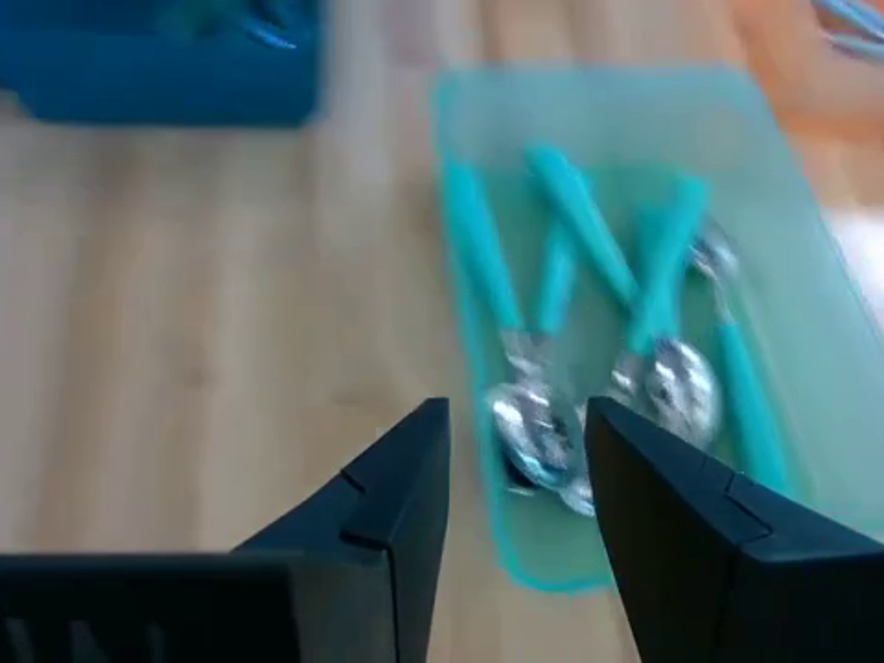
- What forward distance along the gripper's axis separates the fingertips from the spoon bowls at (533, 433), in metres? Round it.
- 0.14 metres
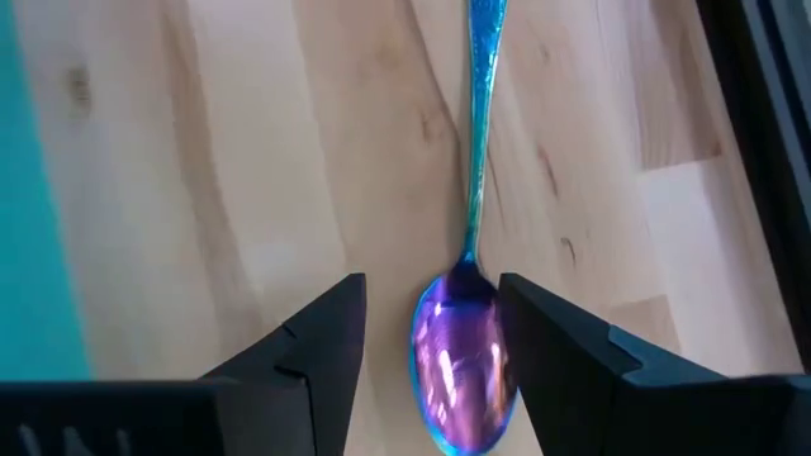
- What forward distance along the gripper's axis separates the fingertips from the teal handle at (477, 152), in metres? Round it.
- 0.08 metres
